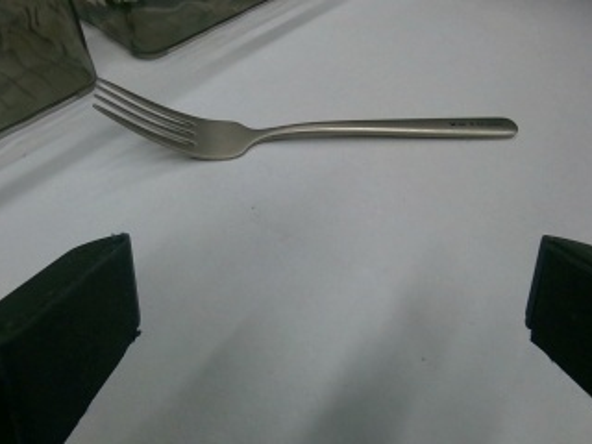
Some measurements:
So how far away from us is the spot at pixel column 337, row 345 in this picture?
13.0 cm
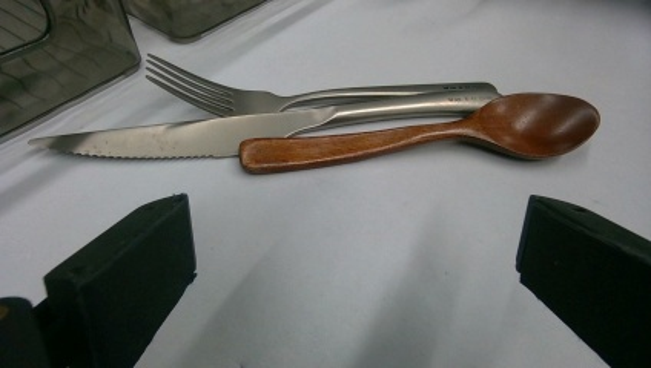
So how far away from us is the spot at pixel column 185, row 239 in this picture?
7.8 cm
